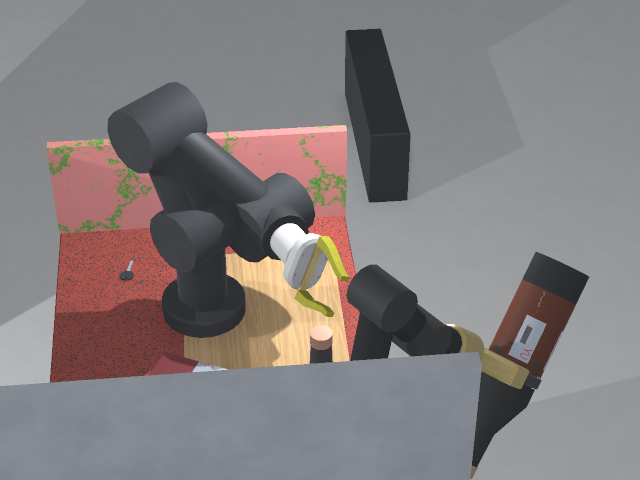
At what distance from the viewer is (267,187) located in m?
2.166

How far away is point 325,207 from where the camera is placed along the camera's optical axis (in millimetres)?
2556

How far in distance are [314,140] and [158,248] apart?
1.392 ft

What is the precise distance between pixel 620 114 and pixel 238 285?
7.717 feet

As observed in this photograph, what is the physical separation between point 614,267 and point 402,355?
2.267 feet

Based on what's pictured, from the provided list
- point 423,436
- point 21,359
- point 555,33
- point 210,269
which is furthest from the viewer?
point 555,33

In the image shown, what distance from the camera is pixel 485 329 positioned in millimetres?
3520

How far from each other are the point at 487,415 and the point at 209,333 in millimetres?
630

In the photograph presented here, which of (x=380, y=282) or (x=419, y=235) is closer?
(x=380, y=282)

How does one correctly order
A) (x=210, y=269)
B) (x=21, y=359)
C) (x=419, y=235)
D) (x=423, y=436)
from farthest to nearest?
(x=419, y=235), (x=21, y=359), (x=210, y=269), (x=423, y=436)

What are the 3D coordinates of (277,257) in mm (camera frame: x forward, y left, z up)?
(2151, 67, -28)

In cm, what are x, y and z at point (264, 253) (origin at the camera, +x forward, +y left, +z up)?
(214.2, 8.7, -2.1)

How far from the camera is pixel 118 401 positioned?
1.327m

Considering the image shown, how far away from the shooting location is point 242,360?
2.190 meters

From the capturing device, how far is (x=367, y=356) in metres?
1.507

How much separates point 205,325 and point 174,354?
0.077 meters

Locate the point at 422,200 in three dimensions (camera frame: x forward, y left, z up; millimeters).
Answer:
(3956, -298, 115)

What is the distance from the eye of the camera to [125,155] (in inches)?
83.07

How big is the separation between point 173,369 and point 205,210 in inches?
10.05

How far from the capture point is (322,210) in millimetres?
2560

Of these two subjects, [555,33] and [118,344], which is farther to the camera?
[555,33]

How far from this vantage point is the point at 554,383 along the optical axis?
3365 millimetres
